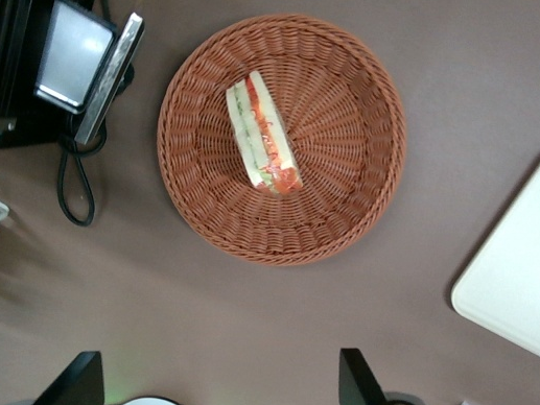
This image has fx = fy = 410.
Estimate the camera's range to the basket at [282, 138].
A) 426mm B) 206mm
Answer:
A
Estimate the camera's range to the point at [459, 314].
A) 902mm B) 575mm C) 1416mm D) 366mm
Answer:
B
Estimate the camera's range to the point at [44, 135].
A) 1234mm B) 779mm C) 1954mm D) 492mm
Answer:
D
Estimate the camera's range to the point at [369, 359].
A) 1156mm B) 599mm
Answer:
B
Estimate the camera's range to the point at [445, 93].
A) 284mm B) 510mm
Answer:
B
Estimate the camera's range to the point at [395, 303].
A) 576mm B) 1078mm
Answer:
A
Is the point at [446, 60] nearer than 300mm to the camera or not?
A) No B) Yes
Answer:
A
